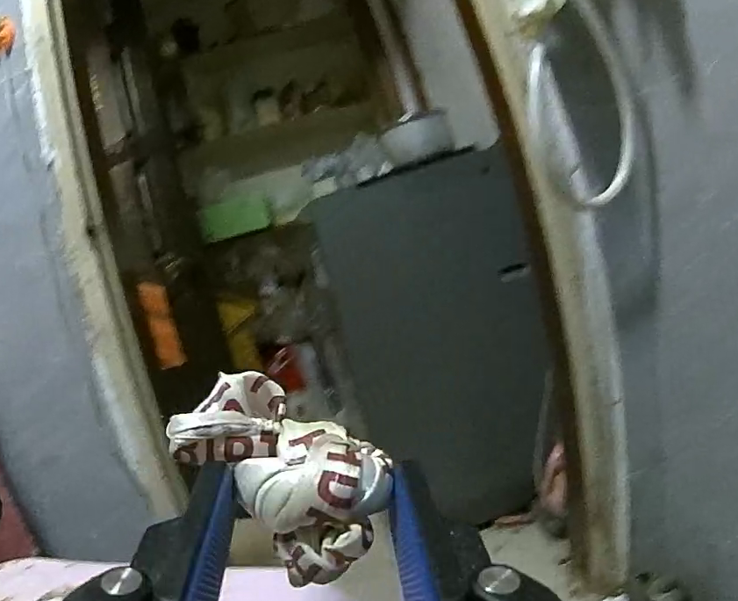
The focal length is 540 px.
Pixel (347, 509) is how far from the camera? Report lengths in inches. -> 4.2
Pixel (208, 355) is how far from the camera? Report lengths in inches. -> 60.3
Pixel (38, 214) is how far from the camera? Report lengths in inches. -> 27.0
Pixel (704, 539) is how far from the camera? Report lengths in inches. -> 27.7
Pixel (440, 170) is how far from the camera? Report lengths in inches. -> 44.9
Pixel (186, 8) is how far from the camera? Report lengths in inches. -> 74.5
